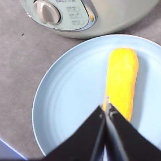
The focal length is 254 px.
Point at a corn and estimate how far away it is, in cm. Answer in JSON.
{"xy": [123, 81], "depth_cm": 32.2}
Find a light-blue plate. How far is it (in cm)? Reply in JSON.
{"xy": [67, 96], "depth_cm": 35.7}
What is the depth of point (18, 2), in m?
0.510
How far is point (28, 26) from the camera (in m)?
0.464
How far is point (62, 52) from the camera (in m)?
0.411
